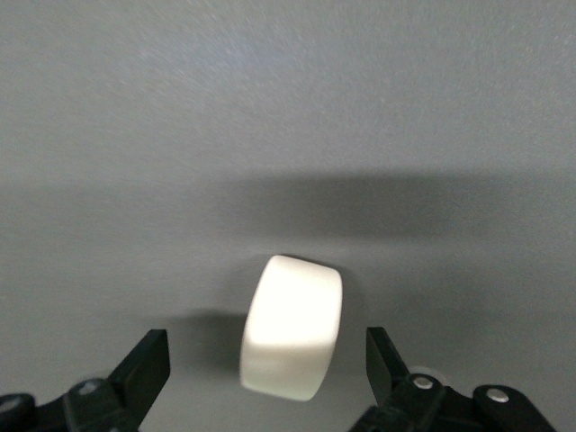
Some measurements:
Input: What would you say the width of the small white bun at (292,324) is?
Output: 1.5in
